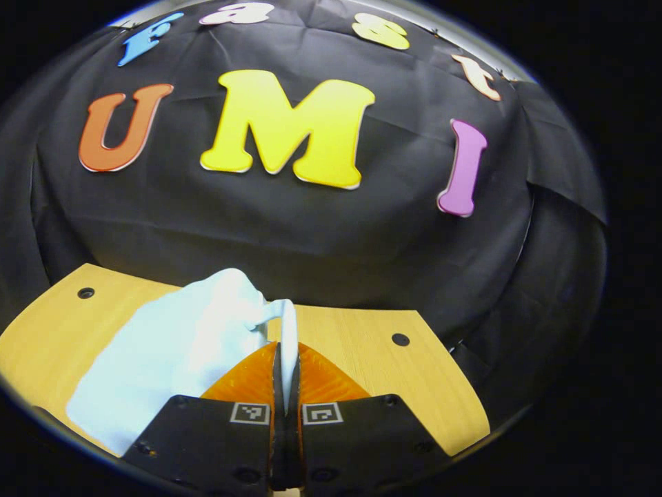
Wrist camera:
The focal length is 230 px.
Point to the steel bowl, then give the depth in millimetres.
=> not visible
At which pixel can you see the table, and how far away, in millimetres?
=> x=374, y=359, 434 mm
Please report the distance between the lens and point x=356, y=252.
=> 513 mm
